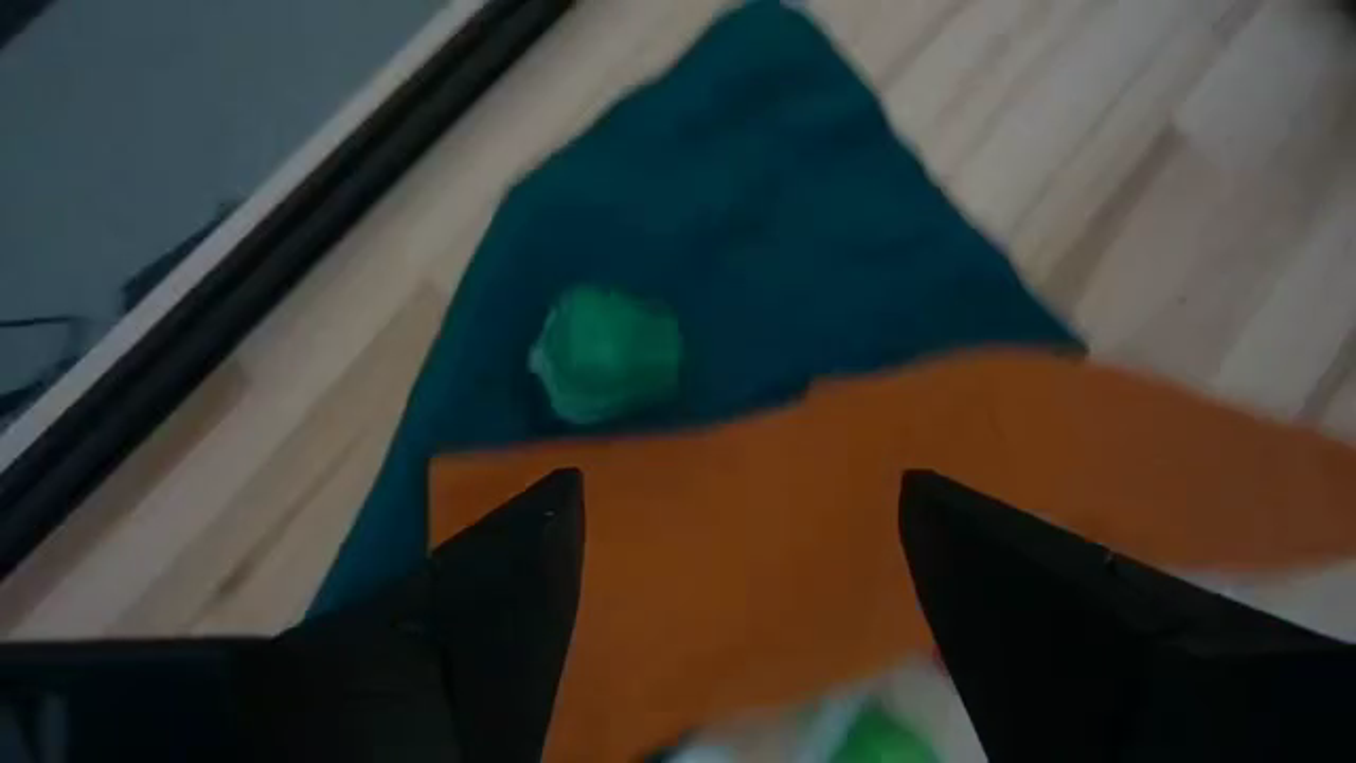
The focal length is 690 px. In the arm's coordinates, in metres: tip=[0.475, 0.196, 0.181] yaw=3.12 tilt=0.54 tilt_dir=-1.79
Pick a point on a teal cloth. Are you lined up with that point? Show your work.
Teal cloth: pixel (742, 202)
Going straight down, the gripper lands at: (662, 510)
Offset right in the picture ≈ 0.035 m
Offset up in the picture ≈ 0.132 m
Picture right, in the arm's axes = (cos(yaw), sin(yaw)) = (cos(3.12), sin(3.12)) = (-1.000, 0.022)
Picture up, in the arm's axes = (-sin(yaw), cos(yaw)) = (-0.022, -1.000)
Move = offset right * picture right + offset up * picture up = 0.035 * (-1.000, 0.022) + 0.132 * (-0.022, -1.000) = (-0.038, -0.131) m
Goal = tip + move = (0.475, 0.196) + (-0.038, -0.131) = (0.437, 0.065) m
Distance to move = sqrt((-0.038)^2 + (-0.131)^2) = 0.136 m
Lined up (within 0.02 m)? 0.136 >= 0.02, so no
